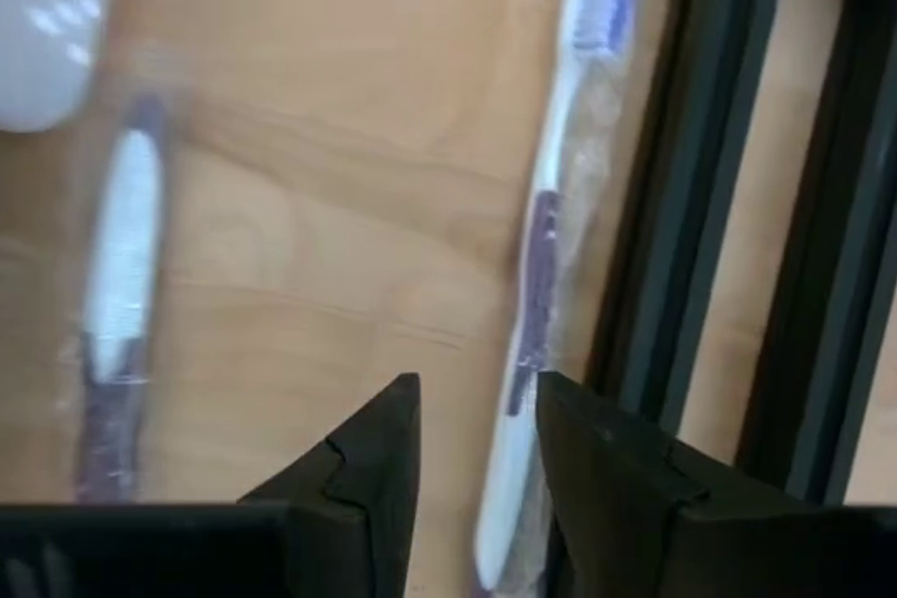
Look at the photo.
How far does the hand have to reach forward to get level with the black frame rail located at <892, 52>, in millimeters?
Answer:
In the pointing direction, the distance still to close between the jaws and the black frame rail located at <892, 52> is 60 mm.
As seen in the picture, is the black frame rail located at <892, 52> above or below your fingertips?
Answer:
In the picture, the black frame rail located at <892, 52> is above the fingertips.
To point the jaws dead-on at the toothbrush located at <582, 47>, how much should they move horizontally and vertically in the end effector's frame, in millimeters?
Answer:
To center the toothbrush located at <582, 47> on the tool axis, the gripper moves 33 mm to the right and 70 mm up.
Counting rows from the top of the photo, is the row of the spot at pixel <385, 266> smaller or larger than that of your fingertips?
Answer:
The row number is smaller for the spot at pixel <385, 266>.
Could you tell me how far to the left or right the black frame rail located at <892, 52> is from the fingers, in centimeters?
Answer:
The horizontal offset in the image from the tool tip to the black frame rail located at <892, 52> is 11.4 cm to the right.
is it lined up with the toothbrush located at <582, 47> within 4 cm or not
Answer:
no
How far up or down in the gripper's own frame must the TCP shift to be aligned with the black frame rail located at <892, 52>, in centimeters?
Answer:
In the gripper's own frame, the vertical correction needed to align with the black frame rail located at <892, 52> is 6.8 cm up.
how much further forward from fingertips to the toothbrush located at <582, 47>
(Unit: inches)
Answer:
The approach depth from the fingertips to the toothbrush located at <582, 47> is about 2.6 in.
